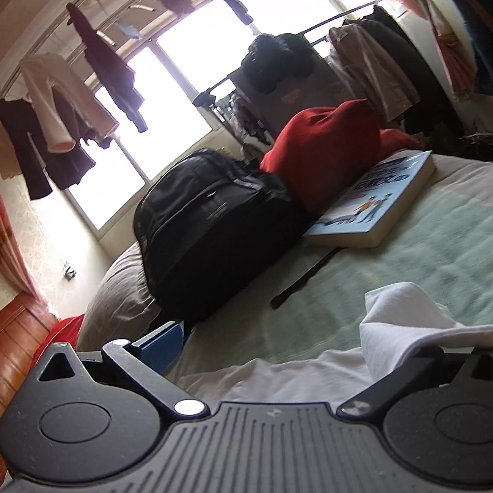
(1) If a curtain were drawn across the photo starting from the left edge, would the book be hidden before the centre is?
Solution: No.
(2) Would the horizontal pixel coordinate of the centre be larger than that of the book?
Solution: No.
